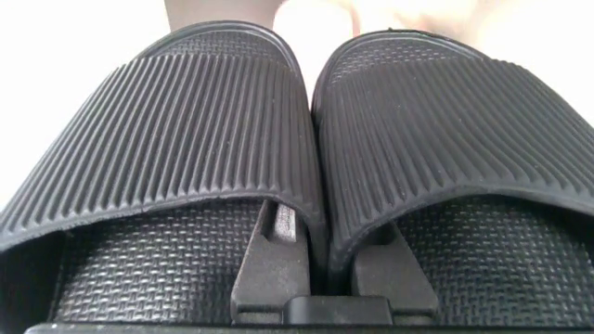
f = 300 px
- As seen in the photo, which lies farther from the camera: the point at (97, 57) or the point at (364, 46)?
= point at (97, 57)
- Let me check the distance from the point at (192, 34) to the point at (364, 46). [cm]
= 9.0
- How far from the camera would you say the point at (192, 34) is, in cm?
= 15.9
